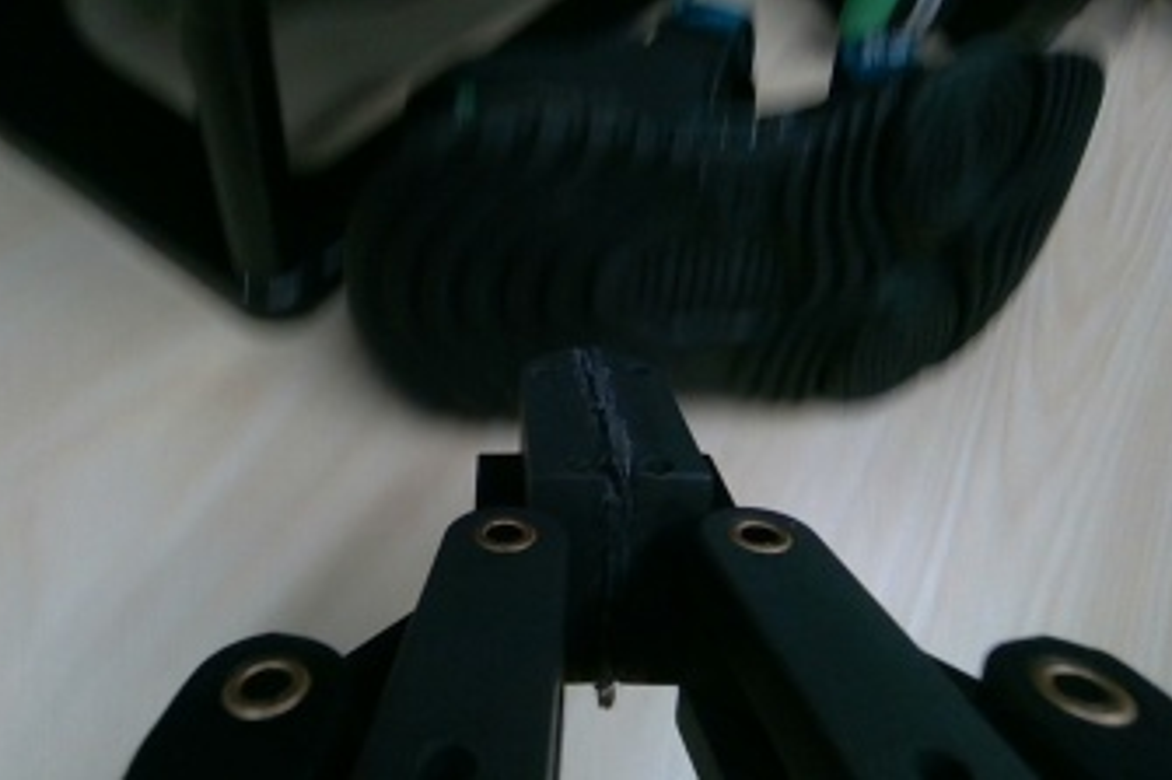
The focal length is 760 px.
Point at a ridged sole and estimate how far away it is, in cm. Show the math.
Pixel: (788, 253)
Edges: (347, 283), (1057, 209)
Size in the image = √((1057 − 347)² + (283 − 209)²) = 714 px
True size ≈ 17.8 cm
Distance = focal length × true size ÷ size in the image = 760 × 17.8 ÷ 714 = 18.9 cm
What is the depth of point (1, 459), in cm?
17.0
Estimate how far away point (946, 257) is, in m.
0.19
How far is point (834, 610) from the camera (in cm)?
6.1
